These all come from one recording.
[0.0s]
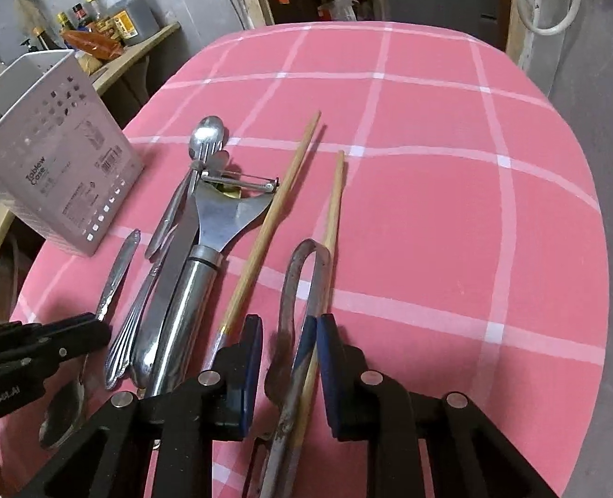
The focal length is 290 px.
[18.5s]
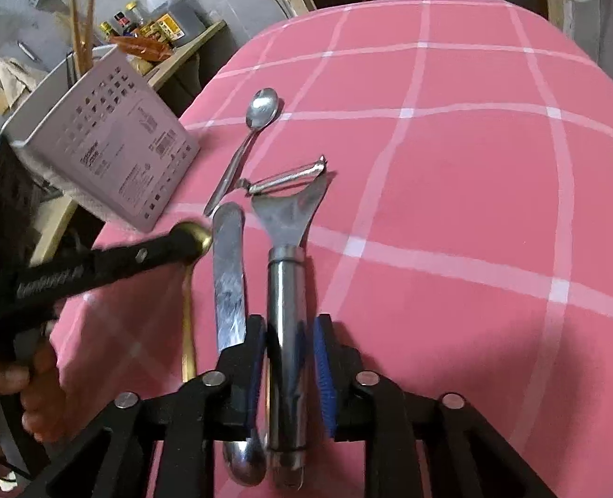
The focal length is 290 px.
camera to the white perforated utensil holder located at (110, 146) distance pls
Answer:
Its depth is about 6.8 inches.
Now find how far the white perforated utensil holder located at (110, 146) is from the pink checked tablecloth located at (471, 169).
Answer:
~9.6 inches
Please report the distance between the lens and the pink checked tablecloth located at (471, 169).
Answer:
Its depth is about 5.2 inches.
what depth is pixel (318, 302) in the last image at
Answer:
It's about 5.4 inches away.
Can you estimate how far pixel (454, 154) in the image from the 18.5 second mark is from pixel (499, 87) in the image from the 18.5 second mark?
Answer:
I'd say 3.2 inches.
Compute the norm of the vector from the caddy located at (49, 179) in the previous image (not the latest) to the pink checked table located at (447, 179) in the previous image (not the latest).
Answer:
It's about 10.3 inches.
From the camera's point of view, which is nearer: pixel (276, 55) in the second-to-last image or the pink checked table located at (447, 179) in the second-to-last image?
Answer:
The nearer one is the pink checked table located at (447, 179) in the second-to-last image.
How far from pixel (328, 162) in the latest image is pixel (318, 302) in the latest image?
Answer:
Roughly 3.6 inches in a straight line.
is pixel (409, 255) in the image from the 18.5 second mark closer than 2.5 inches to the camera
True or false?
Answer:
False
